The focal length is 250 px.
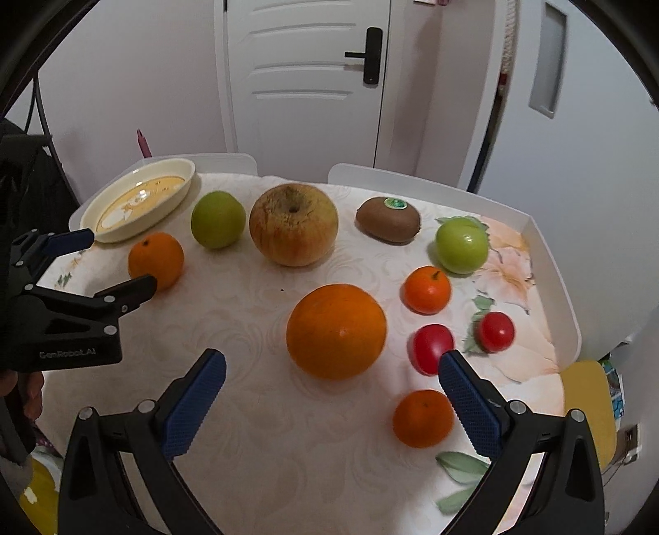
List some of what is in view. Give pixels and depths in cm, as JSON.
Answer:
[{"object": "big wrinkled apple", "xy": [293, 224], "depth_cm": 17.7}, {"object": "small green apple", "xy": [461, 245], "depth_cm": 19.5}, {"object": "kiwi", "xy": [389, 220], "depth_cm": 22.5}, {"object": "larger orange", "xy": [335, 330], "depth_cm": 12.5}]

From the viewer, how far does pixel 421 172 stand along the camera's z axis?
804mm

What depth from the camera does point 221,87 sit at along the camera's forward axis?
90.5 centimetres

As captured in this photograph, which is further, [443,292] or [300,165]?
[300,165]

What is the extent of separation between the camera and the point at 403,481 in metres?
0.109

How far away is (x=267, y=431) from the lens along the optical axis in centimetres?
13.0

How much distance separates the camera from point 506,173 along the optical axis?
278 mm

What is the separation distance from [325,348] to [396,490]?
9.9 cm

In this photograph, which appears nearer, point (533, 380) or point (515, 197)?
point (533, 380)

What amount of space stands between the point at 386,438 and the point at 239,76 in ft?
4.575

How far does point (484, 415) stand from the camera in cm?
6.4

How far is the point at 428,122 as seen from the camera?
746mm

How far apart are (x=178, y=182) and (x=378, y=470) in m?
0.422

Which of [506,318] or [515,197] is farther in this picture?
[515,197]

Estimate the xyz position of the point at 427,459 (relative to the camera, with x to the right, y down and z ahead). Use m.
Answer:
(0.060, 0.110, 0.118)

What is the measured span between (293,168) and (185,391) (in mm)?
1326

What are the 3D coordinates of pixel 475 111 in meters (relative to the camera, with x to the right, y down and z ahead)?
(0.198, -0.230, 0.243)

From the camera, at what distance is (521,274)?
223 mm
